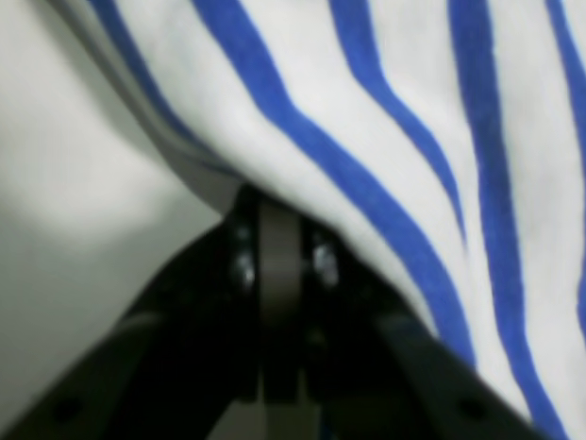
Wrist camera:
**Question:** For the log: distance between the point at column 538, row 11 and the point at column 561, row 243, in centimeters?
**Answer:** Approximately 6.3cm.

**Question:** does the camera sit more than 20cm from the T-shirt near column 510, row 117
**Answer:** No.

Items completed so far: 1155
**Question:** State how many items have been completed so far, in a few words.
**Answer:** 1155 items

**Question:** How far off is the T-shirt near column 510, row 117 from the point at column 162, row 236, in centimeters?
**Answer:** Approximately 10.0cm.

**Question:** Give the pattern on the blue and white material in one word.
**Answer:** striped

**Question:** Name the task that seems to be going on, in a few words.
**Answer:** handling or folding fabric

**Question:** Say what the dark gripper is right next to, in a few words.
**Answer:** a piece of cloth

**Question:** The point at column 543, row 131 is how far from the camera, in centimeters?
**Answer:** Approximately 14.5cm.

